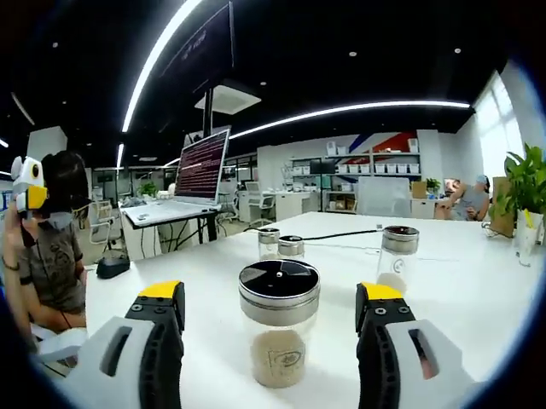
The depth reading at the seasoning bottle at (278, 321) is 0.09 meters.
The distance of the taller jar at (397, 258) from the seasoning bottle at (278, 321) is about 0.18 meters.
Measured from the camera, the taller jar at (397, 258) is 0.18 meters away.
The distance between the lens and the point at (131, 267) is 0.32 meters.
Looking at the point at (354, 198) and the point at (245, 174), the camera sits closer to the point at (354, 198).
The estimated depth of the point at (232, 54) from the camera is 0.35 meters.
